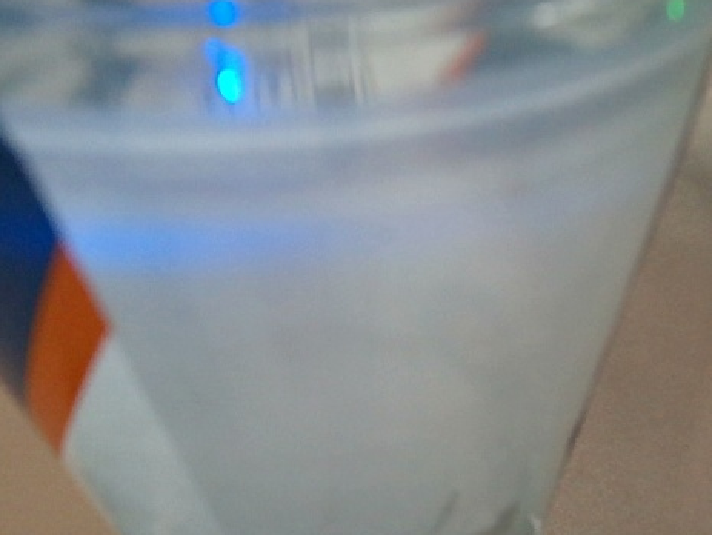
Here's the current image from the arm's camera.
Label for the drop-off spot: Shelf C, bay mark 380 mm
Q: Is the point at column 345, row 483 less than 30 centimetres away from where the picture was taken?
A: yes
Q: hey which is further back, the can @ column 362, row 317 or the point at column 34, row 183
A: the point at column 34, row 183
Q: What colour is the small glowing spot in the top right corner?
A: Green
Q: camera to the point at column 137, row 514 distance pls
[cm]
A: 12.6 centimetres
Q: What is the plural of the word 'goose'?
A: The plural of 'goose' is 'geese'.
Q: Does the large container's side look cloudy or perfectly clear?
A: Cloudy
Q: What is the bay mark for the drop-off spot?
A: 380 mm
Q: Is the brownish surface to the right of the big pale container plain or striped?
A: Plain
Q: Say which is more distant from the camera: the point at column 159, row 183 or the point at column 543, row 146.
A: the point at column 543, row 146
